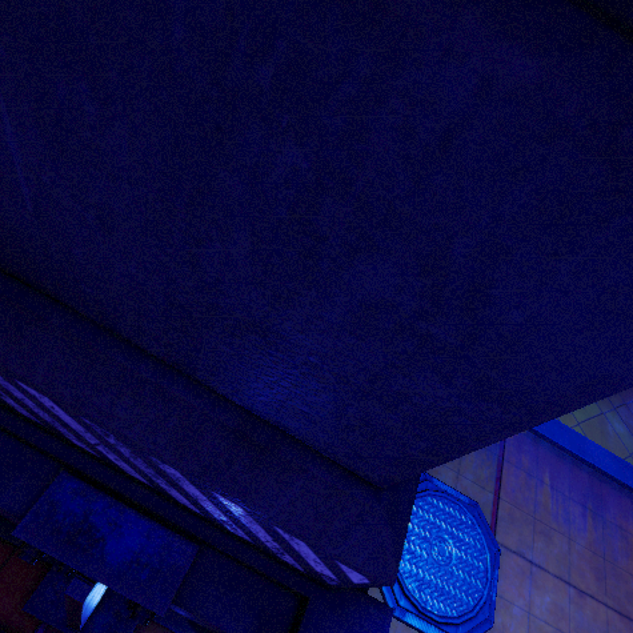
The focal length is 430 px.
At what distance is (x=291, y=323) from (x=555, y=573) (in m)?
7.72

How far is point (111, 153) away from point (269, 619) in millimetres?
3118

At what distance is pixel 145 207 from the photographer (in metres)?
1.26

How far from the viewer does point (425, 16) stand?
2.22ft

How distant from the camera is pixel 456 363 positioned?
1.23 m

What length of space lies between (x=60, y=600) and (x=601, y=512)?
8448mm

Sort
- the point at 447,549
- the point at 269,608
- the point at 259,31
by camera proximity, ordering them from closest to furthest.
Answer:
the point at 259,31, the point at 269,608, the point at 447,549

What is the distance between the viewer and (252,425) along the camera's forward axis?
2107 millimetres

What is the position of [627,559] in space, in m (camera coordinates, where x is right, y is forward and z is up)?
(5.32, 7.42, -4.15)

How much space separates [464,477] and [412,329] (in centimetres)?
679

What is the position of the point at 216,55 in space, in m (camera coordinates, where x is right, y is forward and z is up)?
(-0.20, 0.85, 0.53)

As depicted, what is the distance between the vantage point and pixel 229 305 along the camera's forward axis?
146 centimetres

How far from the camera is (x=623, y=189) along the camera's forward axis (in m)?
0.75

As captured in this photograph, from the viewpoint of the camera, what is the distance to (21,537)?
8.79 feet

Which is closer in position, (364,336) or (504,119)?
(504,119)

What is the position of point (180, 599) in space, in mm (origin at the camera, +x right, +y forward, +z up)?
(-901, 2845, -1868)

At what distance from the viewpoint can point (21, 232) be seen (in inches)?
64.4

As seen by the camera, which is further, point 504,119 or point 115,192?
point 115,192

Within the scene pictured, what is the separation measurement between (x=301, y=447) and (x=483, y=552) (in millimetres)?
5743

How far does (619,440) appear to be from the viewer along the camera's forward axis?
343 inches

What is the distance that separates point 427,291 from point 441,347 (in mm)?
209

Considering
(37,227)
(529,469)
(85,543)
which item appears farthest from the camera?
(529,469)

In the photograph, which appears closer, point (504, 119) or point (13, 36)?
point (504, 119)
